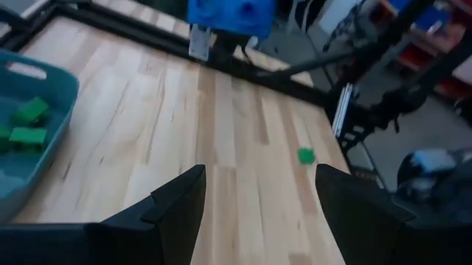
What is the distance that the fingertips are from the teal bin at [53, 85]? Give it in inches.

14.5

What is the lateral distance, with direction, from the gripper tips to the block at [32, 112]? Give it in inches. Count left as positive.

11.4

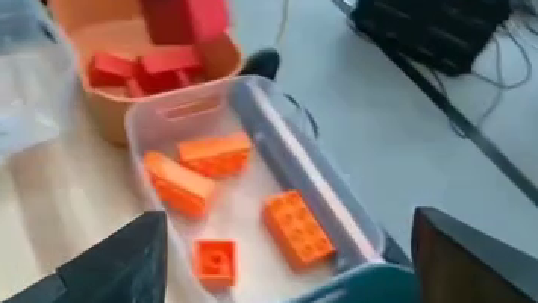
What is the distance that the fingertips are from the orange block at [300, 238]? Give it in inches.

12.2

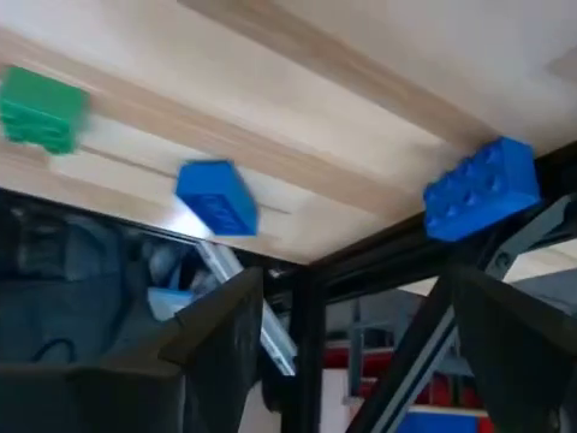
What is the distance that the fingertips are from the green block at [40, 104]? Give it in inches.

6.6

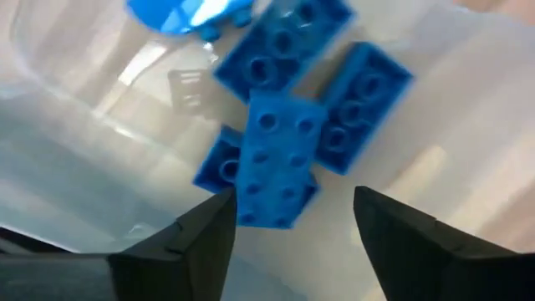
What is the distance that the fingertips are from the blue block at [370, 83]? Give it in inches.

2.8

